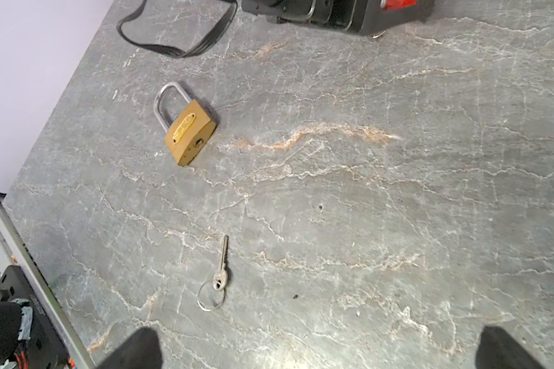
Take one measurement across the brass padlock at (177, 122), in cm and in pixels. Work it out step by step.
Real size ≈ 4.9 cm
Edges: (165, 134), (199, 104)
Size in pixels = √((199 - 165)² + (134 - 104)²) = 45 px
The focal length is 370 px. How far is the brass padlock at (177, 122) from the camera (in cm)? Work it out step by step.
Distance from the camera = focal length · real size / size in pixels = 370 · 4.9 / 45 = 40.3 cm
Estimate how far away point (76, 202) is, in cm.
48.5
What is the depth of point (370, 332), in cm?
24.4
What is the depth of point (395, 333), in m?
0.24
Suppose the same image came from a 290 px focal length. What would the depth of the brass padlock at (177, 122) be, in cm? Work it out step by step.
Distance from the camera = focal length · real size / size in pixels = 290 · 4.9 / 45 = 31.6 cm
